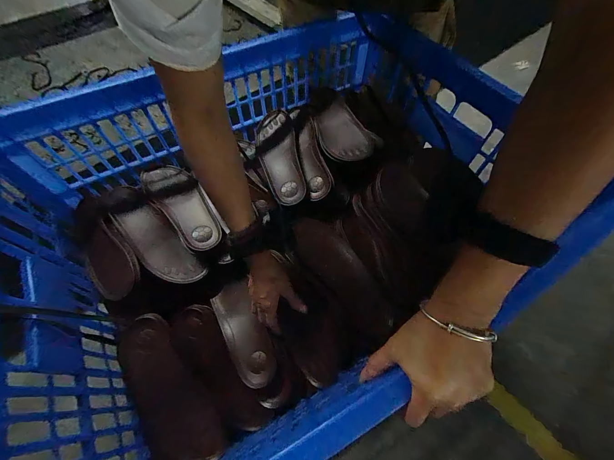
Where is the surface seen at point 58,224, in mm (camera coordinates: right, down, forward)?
(-477, -11, 525)

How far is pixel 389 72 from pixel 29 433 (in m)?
0.841

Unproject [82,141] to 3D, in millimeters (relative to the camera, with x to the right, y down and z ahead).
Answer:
(-427, -169, 519)

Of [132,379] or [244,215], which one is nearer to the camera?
[244,215]

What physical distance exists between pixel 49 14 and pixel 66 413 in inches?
72.59

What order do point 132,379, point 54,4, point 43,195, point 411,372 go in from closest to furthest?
point 411,372, point 132,379, point 43,195, point 54,4

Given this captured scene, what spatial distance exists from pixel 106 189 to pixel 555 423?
1.111 m

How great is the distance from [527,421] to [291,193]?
2.406ft

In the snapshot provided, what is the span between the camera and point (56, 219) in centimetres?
52.4

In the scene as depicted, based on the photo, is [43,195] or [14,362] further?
[43,195]

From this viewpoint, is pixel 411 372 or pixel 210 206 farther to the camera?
pixel 210 206

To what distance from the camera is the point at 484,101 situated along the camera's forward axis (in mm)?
523

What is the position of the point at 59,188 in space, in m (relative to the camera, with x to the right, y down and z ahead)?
(-0.495, -0.082, 0.548)

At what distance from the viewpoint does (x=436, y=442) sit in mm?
583

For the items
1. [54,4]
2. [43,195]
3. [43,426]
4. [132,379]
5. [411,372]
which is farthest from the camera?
[54,4]

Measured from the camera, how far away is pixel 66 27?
1.356m

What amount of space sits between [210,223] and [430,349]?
0.446m

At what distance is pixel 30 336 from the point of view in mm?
346

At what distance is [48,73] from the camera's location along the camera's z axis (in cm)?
125.7

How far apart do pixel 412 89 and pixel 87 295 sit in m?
0.798

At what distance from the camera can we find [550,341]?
0.724 metres

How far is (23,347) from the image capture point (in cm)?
33.2

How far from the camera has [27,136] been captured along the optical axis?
0.469 meters
